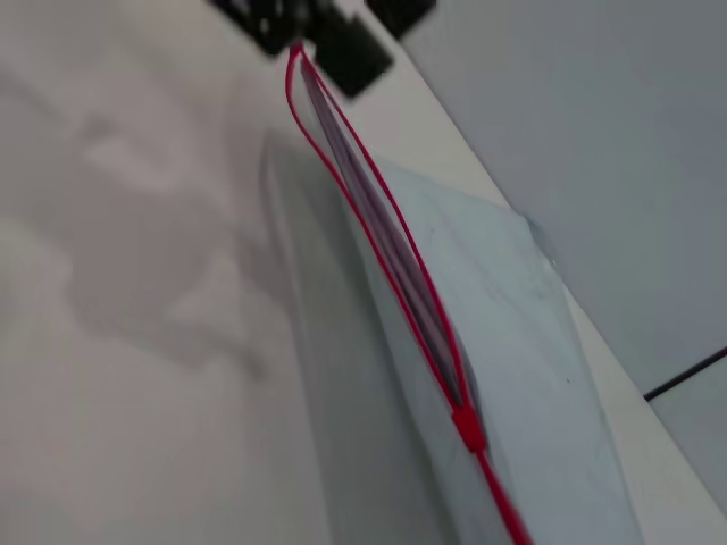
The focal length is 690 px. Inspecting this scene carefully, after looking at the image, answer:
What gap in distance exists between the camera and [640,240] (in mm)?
400

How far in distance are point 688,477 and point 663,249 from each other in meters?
0.132

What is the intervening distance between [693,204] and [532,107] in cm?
11.4

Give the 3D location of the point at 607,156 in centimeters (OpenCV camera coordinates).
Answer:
(13.7, -6.8, 40.1)

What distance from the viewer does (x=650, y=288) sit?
40.3 cm

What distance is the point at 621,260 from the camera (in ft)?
1.349

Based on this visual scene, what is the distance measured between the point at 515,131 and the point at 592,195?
67 millimetres

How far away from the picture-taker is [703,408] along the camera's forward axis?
0.393 m

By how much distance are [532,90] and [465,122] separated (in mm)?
61

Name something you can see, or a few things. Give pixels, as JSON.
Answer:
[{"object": "small red slider", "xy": [467, 428]}]

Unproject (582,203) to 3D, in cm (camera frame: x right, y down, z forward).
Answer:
(12.9, -4.3, 42.1)

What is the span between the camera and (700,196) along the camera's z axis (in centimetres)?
36.8

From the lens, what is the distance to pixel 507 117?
0.446 meters

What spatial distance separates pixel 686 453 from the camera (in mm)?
404

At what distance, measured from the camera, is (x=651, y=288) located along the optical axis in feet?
1.318
